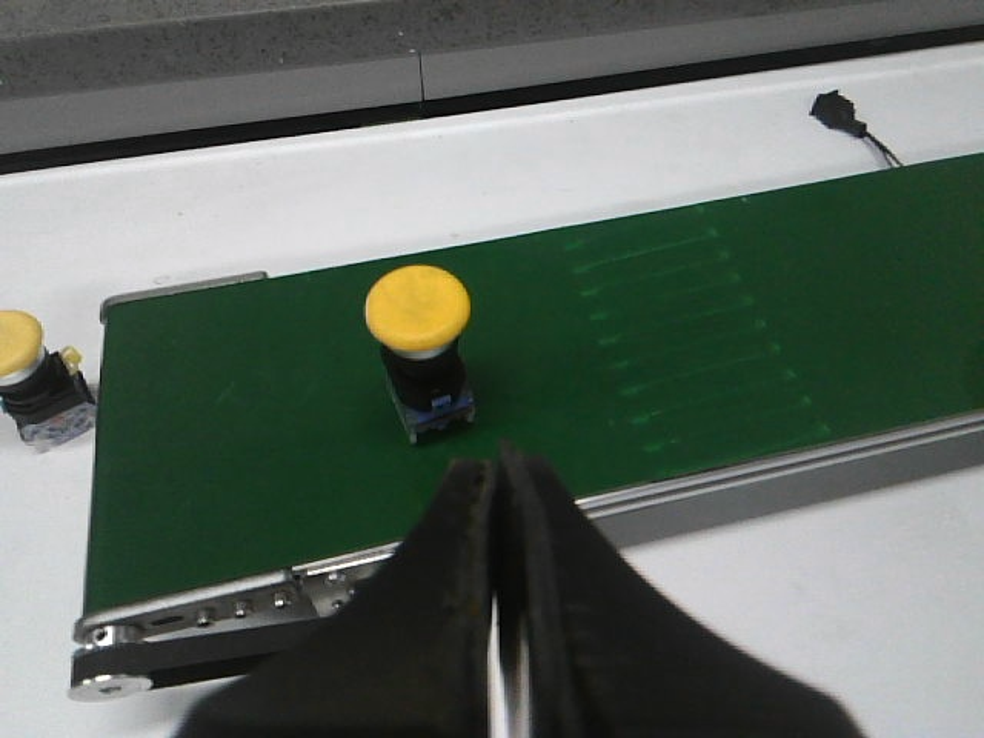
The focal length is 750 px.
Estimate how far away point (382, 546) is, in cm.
29.6
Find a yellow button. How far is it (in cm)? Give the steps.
Pixel: (418, 306)
Endpoints: (366, 308), (469, 308)
Apparent size = 469 - 366 = 103 px
Actual size ≈ 3.7 cm
Distance from the camera = focal length × actual size / apparent size = 750 × 3.7 / 103 = 26.9 cm
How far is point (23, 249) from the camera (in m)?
0.473
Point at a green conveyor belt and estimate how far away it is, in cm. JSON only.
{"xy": [740, 329], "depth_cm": 35.7}
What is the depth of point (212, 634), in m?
0.285
